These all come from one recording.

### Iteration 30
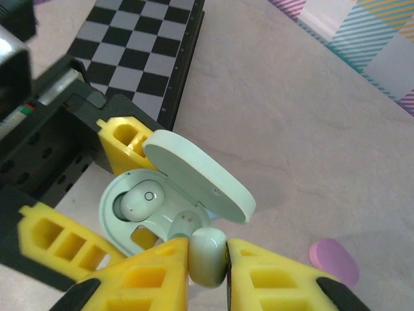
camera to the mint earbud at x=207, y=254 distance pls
0.084 meters
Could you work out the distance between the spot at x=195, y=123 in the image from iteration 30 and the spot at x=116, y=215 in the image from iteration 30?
0.292 meters

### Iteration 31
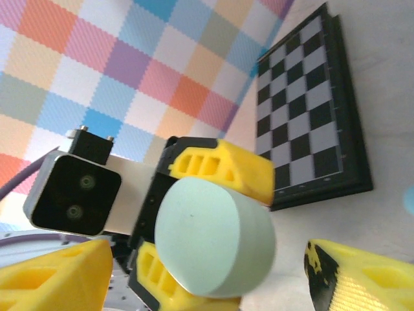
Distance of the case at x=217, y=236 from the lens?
0.089 meters
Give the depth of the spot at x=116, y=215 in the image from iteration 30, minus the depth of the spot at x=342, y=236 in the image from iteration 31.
-0.224 meters
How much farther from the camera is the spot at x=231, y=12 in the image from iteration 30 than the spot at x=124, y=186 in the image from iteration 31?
0.349 meters

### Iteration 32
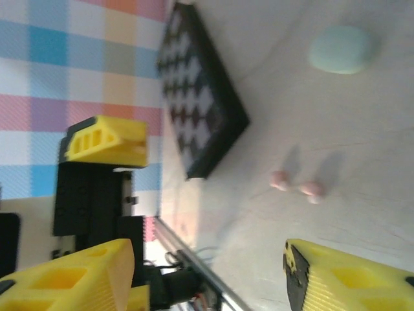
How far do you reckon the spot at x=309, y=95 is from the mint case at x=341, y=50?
0.068 meters
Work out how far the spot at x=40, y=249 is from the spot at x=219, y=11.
0.468 meters
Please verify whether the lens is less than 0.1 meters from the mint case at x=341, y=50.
no
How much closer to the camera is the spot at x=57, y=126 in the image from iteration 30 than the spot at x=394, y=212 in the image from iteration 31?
0.173 meters
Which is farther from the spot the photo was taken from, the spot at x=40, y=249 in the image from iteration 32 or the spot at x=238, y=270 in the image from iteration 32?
the spot at x=238, y=270 in the image from iteration 32
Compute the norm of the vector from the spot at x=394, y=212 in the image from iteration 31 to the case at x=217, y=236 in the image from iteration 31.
0.306 meters
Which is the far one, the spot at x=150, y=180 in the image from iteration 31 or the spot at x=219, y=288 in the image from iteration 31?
the spot at x=150, y=180 in the image from iteration 31
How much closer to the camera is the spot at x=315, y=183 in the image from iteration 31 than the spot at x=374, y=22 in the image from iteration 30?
0.084 meters
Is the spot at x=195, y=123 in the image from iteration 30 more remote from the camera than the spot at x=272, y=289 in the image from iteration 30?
yes
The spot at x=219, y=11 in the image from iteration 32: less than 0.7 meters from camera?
yes
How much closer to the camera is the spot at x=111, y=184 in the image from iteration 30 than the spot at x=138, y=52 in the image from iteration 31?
0.488 meters
